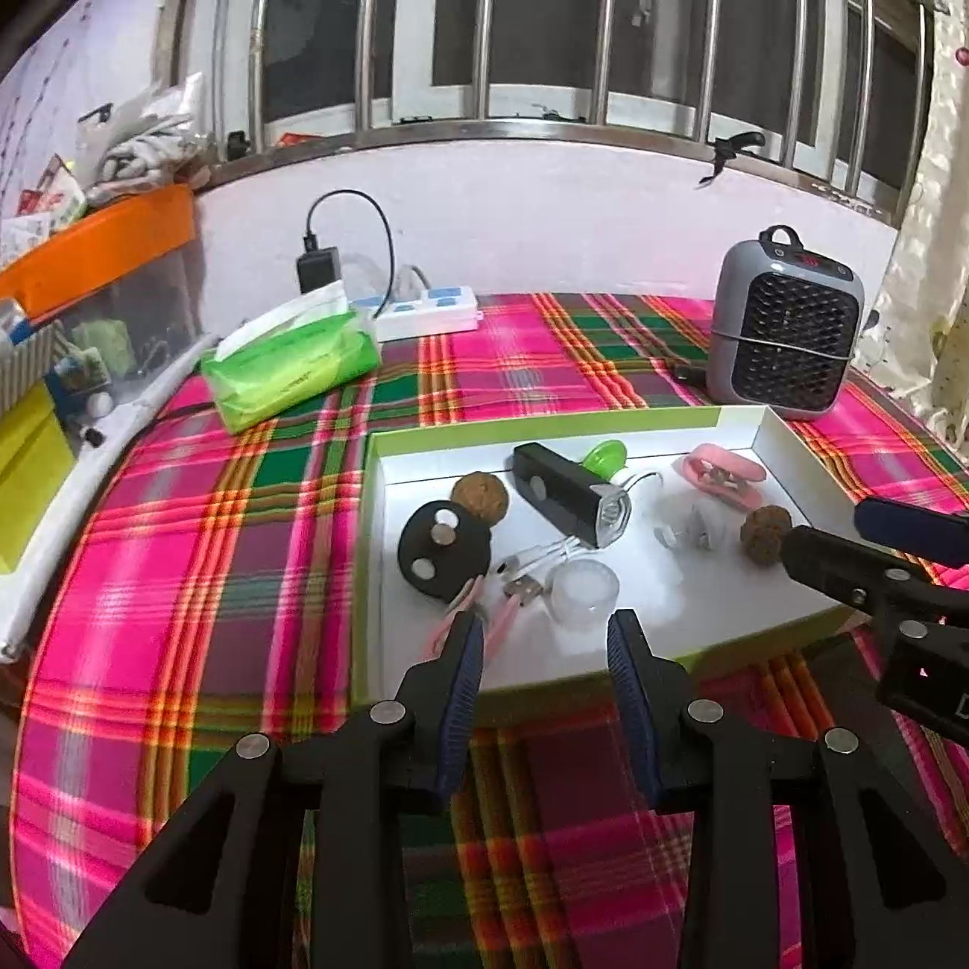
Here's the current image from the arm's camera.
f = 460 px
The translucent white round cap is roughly 28 mm across.
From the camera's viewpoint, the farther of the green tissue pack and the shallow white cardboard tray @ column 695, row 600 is the green tissue pack.
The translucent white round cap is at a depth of 188 mm.
